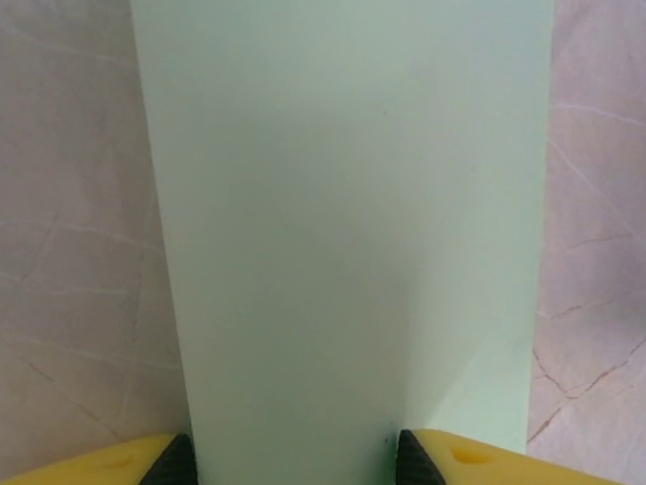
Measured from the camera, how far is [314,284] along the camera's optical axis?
3.32 inches

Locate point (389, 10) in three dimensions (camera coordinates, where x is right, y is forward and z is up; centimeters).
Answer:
(1.0, 8.3, 3.6)

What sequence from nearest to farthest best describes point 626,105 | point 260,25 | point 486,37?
point 260,25 < point 486,37 < point 626,105

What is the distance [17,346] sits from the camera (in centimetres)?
7.2

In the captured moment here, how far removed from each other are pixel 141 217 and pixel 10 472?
0.140 ft

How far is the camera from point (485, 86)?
10.0cm

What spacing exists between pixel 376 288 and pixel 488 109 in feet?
0.13

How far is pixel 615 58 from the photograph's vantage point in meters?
0.12

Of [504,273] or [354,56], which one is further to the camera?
[504,273]

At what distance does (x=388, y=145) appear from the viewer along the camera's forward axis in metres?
0.09

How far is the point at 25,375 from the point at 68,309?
0.037ft

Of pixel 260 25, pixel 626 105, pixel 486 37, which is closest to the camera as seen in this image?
pixel 260 25

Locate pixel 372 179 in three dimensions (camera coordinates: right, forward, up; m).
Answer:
(0.008, 0.088, 0.010)

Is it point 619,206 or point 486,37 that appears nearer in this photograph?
point 486,37

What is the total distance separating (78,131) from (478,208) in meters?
0.07

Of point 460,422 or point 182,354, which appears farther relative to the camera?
point 460,422

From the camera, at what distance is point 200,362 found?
82mm

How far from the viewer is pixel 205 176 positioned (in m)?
0.07

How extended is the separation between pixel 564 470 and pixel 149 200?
6.9 centimetres

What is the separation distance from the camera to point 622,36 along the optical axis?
0.12 metres

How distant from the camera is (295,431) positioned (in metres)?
0.09

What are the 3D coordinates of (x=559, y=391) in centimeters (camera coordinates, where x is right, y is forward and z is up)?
(6.1, 14.2, -3.9)
